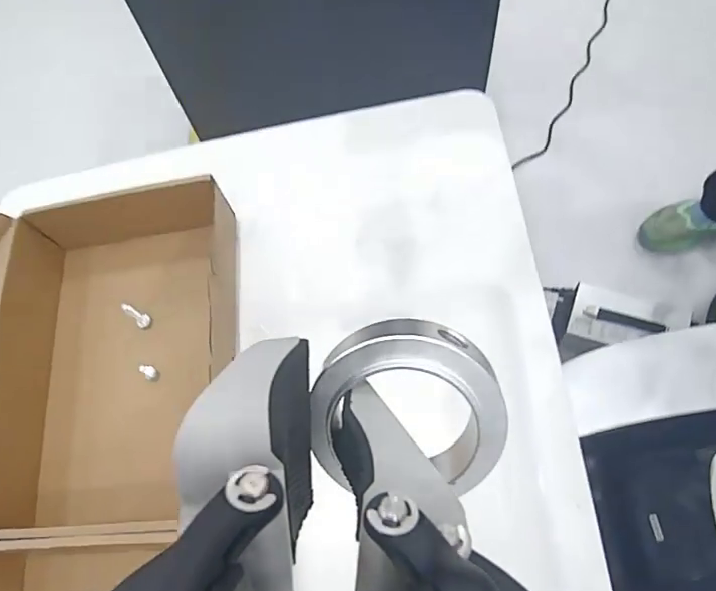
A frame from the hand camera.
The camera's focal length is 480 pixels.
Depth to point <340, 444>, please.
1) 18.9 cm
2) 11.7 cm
2)

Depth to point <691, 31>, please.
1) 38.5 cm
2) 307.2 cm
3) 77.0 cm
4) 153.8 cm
4)

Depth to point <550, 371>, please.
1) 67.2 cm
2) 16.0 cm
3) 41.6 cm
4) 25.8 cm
3)

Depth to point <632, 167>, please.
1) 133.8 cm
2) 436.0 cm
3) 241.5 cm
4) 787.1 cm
1)

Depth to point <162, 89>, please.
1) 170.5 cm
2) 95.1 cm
1)

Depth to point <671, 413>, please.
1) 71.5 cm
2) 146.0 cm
1)

